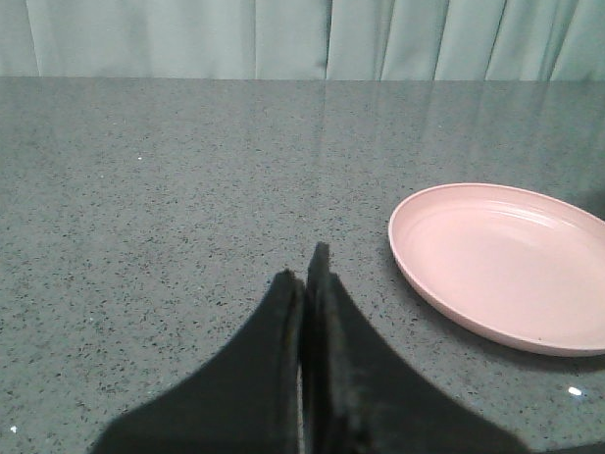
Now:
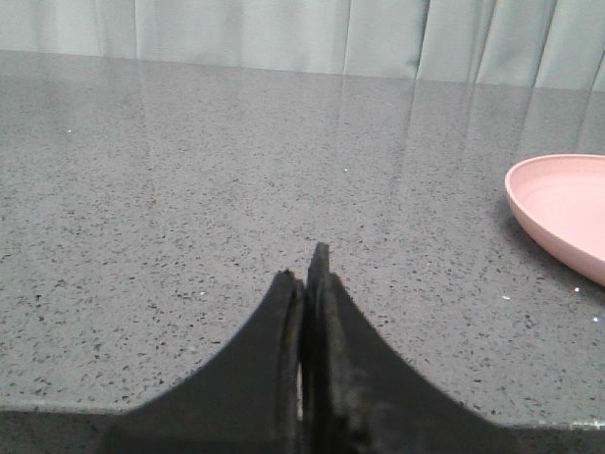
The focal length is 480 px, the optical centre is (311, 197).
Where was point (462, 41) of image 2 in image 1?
[365, 42]
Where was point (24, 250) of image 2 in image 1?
out of view
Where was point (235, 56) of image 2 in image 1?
[144, 66]
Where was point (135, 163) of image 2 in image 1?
[50, 224]
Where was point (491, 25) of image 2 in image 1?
[391, 25]
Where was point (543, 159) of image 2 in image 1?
[427, 189]
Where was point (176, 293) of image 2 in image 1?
[104, 380]
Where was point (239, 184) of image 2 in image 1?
[156, 240]
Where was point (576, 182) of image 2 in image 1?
[454, 207]
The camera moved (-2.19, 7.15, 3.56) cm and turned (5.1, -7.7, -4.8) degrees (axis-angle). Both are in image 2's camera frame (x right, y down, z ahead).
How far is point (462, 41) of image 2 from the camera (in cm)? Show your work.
Same point in image 1: (365, 42)
Lens distortion: small
With the camera's turn undone = (365, 42) rotated by (-5.1, 7.7, 4.8) degrees = (441, 92)
Disparity in y = 92 - 41 = 51 px
Pixels from centre = 92 - 197 = -105 px
Depth = (focal length * move down - pixels from centre * move ahead) / disparity = (480 * 7.15 - (-105) * 3.56) / 51 = (3432 - (-373.8)) / 51 = 3805.8 / 51 = 74.6 cm
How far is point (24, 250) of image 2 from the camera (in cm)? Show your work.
Same point in image 1: out of view, so can't triangulate
Depth ≈ 27.1 cm
